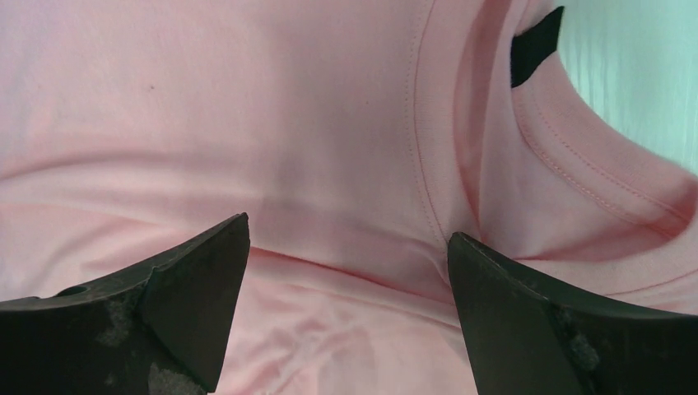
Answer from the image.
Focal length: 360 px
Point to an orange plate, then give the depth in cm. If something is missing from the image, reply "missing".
missing
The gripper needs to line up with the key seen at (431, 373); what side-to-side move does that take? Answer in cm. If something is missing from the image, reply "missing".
missing
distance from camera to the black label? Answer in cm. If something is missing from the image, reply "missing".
11.8
